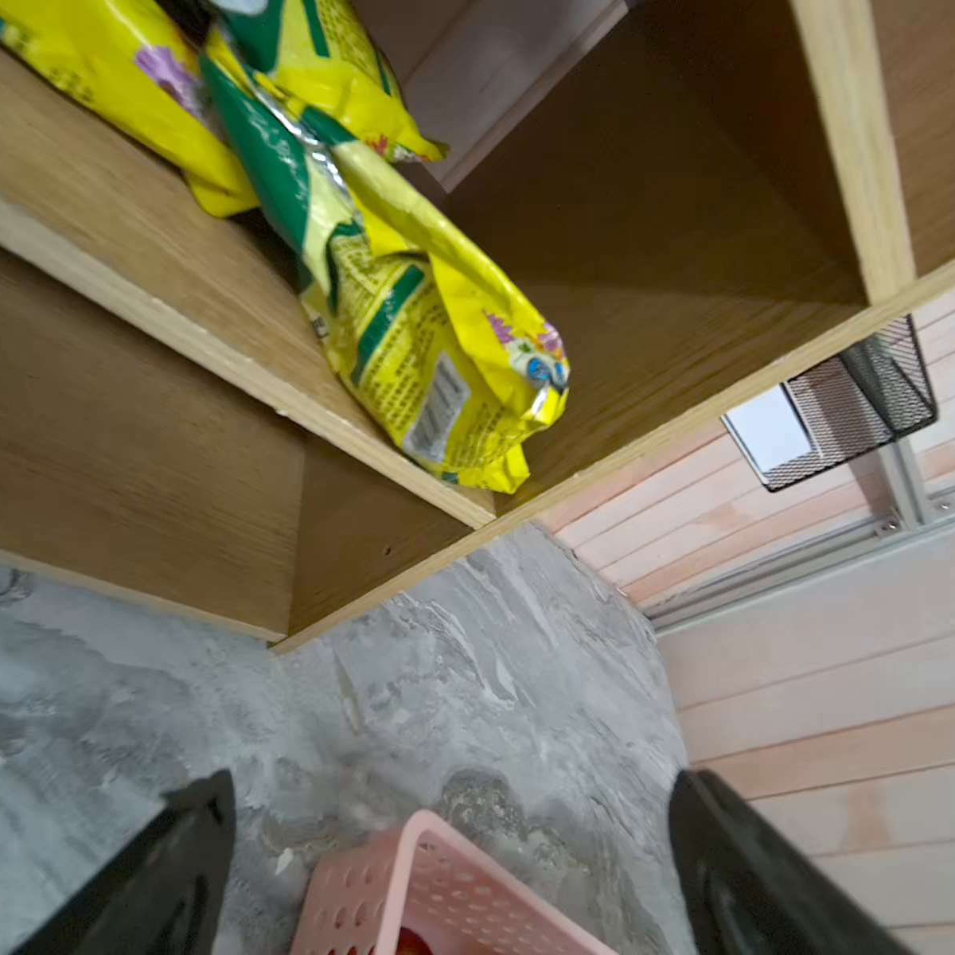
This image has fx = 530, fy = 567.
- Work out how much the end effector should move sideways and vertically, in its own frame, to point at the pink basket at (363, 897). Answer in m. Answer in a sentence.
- To line the gripper up with the pink basket at (363, 897) in its own frame, it should move 0.038 meters left and 0.157 meters down.
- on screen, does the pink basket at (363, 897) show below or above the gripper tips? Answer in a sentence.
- In the image, the pink basket at (363, 897) is below the gripper tips.
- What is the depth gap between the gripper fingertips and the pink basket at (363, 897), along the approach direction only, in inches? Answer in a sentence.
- Ignoring sideways offset, the pink basket at (363, 897) is ahead of the fingertips along the tool axis by 2.6 inches.
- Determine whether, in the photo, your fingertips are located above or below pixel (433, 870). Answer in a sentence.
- The fingertips appear above pixel (433, 870) in the photo.
